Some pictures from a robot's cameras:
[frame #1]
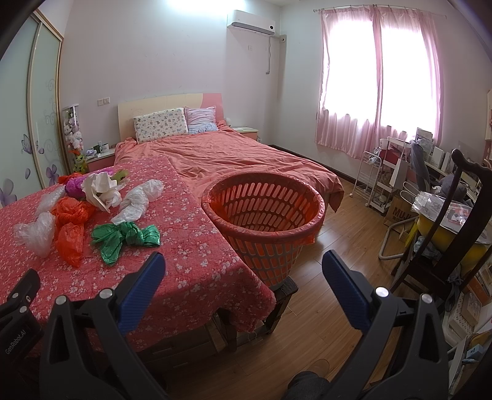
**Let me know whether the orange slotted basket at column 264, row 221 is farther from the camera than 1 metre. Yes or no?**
No.

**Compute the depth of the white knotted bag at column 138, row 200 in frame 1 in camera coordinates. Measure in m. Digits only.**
0.31

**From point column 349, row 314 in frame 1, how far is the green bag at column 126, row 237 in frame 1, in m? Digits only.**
0.29

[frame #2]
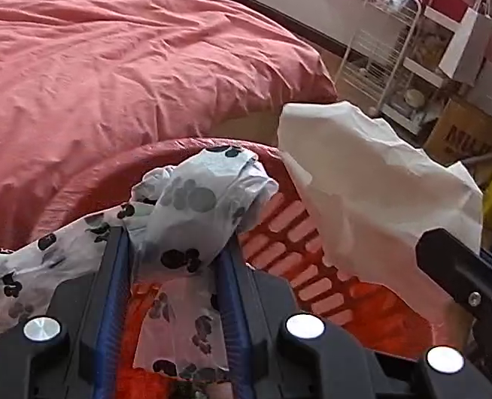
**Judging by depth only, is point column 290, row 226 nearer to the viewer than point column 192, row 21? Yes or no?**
Yes.

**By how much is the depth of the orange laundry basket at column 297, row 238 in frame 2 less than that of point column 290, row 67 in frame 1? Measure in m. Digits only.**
2.16

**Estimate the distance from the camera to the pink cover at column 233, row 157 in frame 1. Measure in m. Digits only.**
1.49

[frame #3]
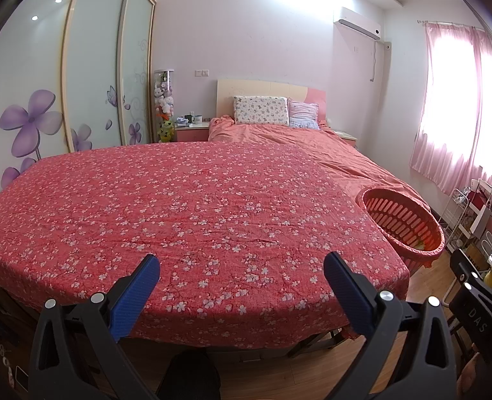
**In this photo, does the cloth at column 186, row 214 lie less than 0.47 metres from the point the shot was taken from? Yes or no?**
Yes.

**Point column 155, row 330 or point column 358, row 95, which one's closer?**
point column 155, row 330

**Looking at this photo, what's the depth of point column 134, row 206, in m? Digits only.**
0.31

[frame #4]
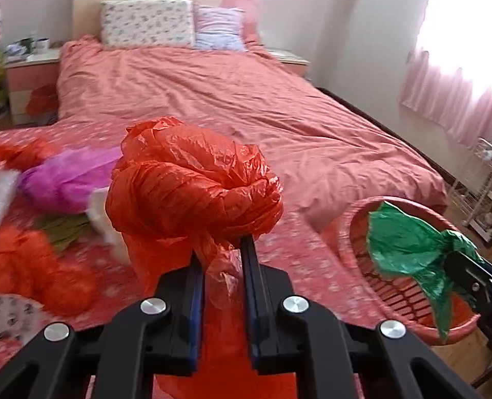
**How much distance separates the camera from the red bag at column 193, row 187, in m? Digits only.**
0.10

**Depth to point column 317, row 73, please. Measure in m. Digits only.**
3.21

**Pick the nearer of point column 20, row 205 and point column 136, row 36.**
point column 20, row 205

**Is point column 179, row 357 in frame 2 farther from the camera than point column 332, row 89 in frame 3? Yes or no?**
No.

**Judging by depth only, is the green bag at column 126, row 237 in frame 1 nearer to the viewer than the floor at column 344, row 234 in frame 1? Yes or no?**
Yes.

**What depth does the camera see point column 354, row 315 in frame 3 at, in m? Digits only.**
0.07

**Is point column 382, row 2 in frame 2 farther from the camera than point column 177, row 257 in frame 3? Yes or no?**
Yes.

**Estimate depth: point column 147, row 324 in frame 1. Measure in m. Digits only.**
0.19

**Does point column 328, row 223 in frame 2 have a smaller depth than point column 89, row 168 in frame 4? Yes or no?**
Yes.

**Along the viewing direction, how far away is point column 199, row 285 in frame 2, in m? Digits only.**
0.12

